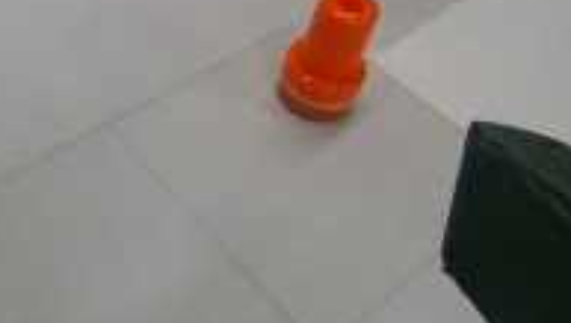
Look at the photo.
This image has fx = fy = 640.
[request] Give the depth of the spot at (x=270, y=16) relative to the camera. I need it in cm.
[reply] 24.0 cm
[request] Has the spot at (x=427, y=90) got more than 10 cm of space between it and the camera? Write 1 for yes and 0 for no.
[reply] 1
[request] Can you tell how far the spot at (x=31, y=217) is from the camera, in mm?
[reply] 166 mm
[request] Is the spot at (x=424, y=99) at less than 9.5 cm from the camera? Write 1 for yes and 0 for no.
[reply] 0
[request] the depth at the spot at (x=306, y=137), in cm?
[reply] 20.7 cm
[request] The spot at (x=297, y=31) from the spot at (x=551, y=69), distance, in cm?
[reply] 9.2 cm
